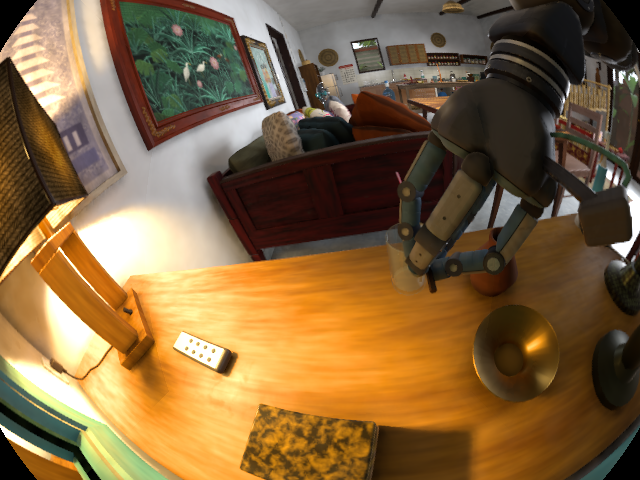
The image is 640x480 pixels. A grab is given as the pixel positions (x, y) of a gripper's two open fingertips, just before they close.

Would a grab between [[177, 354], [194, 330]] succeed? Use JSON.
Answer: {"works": false, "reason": "off_balance"}

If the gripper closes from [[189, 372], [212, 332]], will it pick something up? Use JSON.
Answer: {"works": true}

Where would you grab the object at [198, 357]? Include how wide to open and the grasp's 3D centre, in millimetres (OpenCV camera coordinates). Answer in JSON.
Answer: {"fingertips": [[193, 367], [210, 337]], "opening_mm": 62, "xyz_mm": [-193, 184, 298]}

